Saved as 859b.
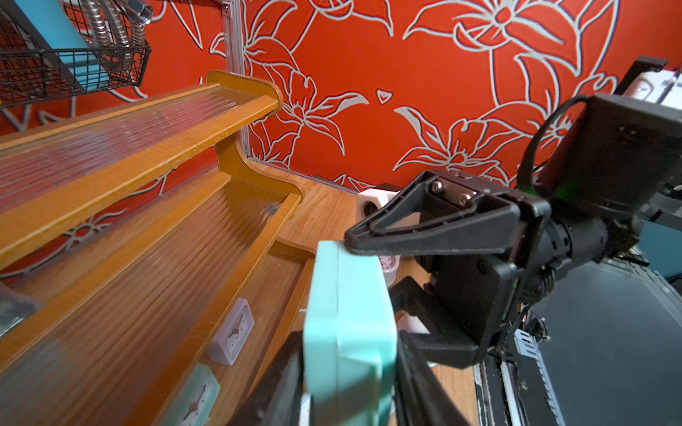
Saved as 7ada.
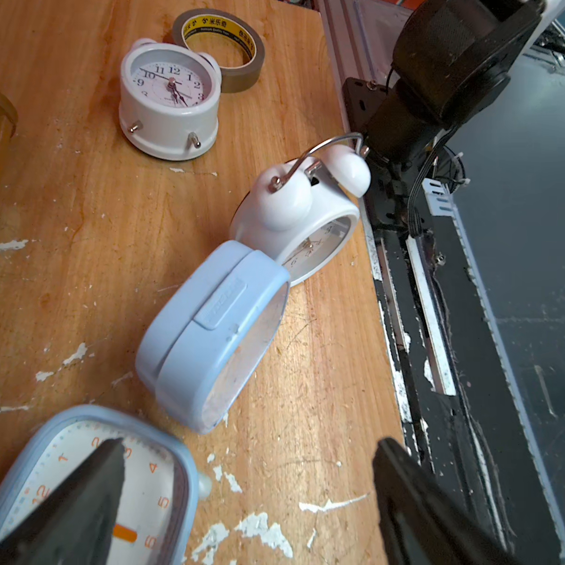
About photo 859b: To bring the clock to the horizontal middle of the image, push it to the right.
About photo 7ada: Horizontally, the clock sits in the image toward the left.
